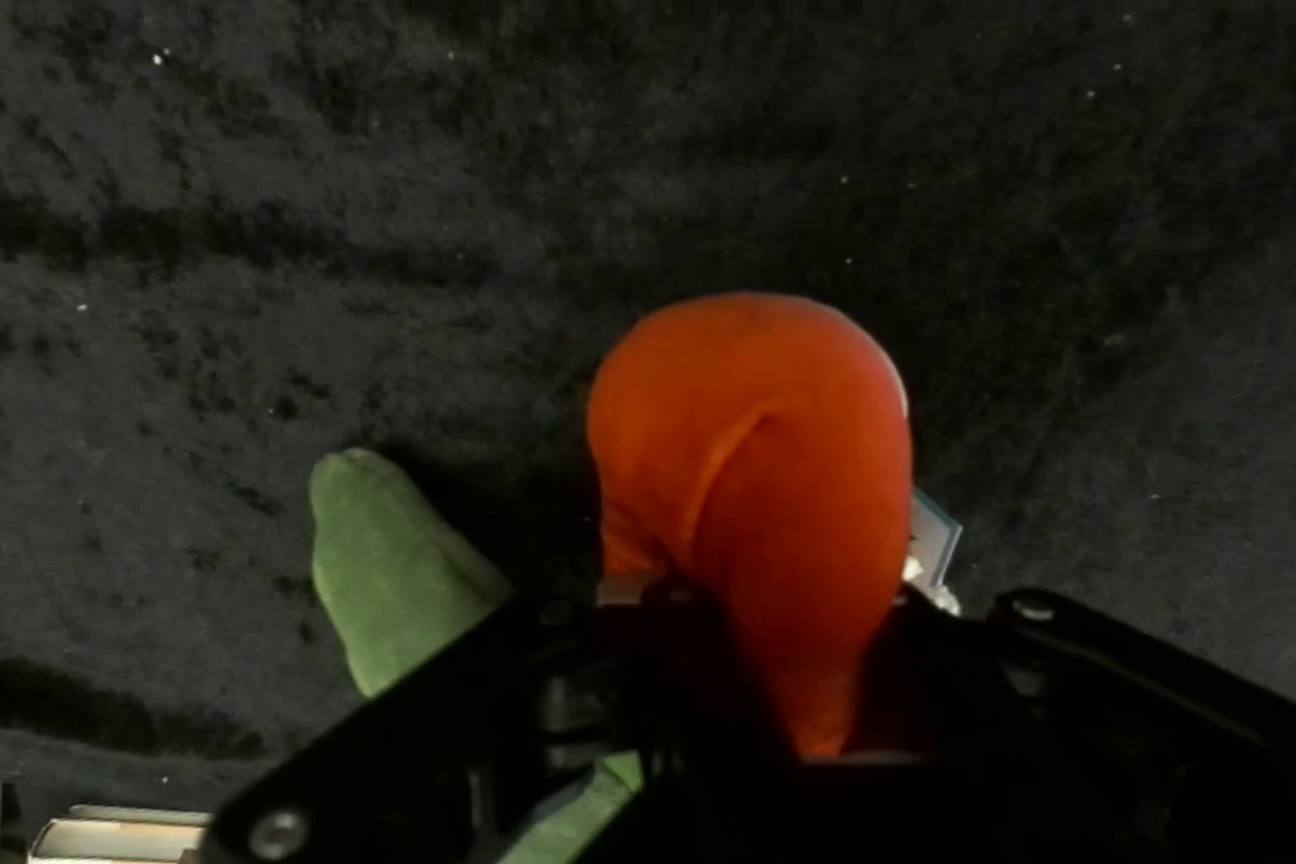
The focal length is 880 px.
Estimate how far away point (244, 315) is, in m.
0.20
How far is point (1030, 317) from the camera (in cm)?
20.3
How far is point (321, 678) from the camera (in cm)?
24.0
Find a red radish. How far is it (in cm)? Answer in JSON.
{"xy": [755, 409], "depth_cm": 12.6}
